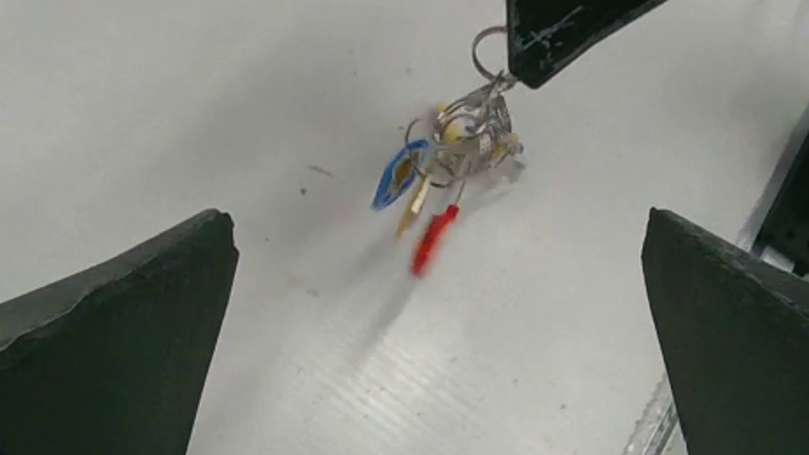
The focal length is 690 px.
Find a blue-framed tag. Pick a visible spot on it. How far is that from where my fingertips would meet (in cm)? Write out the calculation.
Where the fingertips would meet: pixel (440, 223), depth ≈ 14.9 cm
Blue-framed tag: pixel (398, 175), depth ≈ 41.8 cm
Ahead = object depth - fingertip depth = 41.8 - 14.9 = 26.9 cm
Right of the fingertips ≈ -2.6 cm
Down from the fingertips ≈ 0.4 cm
Distance = sqrt(ahead^2 + right^2 + down^2) = sqrt(26.9^2 + (-2.6)^2 + 0.4^2) = 27.0 cm
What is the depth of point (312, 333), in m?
0.37
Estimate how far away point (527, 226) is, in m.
0.42
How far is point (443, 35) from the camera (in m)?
0.47
